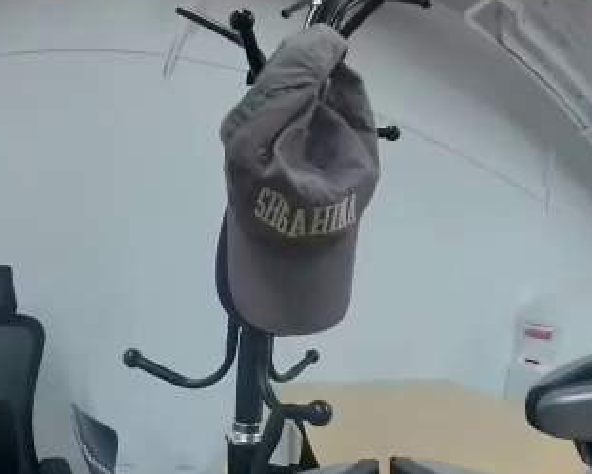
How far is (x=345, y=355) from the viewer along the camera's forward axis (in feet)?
4.243

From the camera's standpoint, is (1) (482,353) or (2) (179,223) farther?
(1) (482,353)

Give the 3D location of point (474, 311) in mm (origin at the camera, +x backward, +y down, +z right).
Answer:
(-1479, 421, 1085)

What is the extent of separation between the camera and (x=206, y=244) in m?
1.244

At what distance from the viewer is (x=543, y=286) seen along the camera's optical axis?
5.405 ft

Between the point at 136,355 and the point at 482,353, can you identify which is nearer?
the point at 136,355

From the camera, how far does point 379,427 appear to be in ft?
2.560

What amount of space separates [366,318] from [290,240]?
1.227m

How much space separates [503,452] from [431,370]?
2.753 ft

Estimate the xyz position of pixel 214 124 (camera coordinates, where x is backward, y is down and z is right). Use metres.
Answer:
(-1.315, -0.496, -0.366)

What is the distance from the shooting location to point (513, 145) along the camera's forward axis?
1.712m

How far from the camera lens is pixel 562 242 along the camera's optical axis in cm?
175.9

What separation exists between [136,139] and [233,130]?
1.269 meters

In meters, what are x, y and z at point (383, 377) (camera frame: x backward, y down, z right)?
(-1.312, 0.728, 0.435)

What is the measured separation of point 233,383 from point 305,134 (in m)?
1.222

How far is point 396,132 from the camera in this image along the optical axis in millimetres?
387

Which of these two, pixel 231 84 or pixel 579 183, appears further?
pixel 579 183

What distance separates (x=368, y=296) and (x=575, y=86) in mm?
2024

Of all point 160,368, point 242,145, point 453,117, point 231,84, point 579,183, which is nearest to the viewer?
point 242,145

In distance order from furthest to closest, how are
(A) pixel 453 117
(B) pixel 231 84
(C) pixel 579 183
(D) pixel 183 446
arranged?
(C) pixel 579 183 > (A) pixel 453 117 > (B) pixel 231 84 > (D) pixel 183 446

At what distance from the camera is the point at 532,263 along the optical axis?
164.1 centimetres

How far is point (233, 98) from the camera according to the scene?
134.5cm

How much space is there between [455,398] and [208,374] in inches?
45.74
